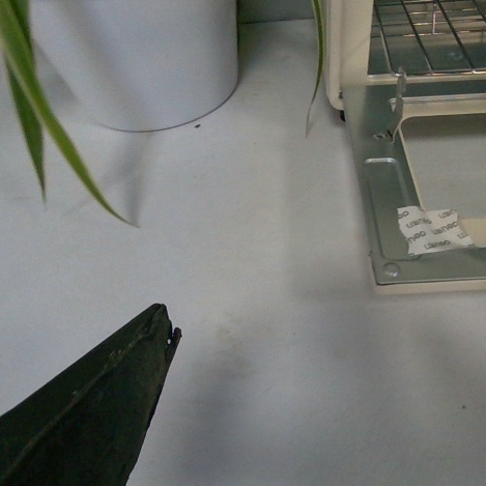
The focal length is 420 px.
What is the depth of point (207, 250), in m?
0.251
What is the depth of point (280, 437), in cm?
17.9
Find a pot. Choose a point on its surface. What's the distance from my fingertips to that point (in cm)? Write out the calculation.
Where the fingertips would meet: at (331, 330), depth ≈ 10.2 cm
Pot: at (139, 51), depth ≈ 27.3 cm
Ahead = object depth - fingertip depth = 27.3 - 10.2 = 17.1 cm
Right of the fingertips ≈ -11.3 cm
Down from the fingertips ≈ -14.9 cm
Distance = sqrt(ahead^2 + right^2 + down^2) = sqrt(17.1^2 + (-11.3)^2 + (-14.9)^2) = 25.3 cm
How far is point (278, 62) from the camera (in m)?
0.401
